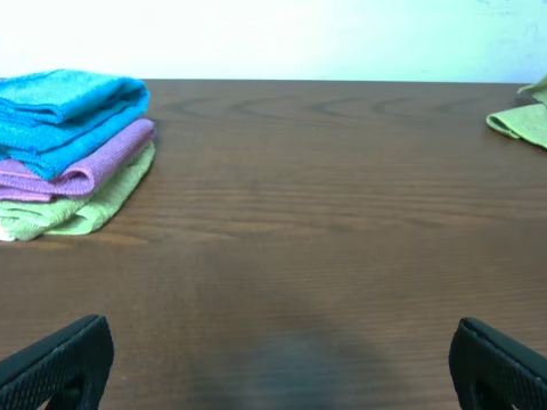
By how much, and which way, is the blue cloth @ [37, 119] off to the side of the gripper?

left 187mm

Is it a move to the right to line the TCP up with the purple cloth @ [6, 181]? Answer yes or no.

no

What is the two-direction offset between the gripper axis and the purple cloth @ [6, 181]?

left 207mm; down 34mm

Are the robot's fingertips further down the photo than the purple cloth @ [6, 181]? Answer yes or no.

yes

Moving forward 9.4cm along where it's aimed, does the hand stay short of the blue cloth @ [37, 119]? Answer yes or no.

yes

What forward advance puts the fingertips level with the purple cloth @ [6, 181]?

around 188mm

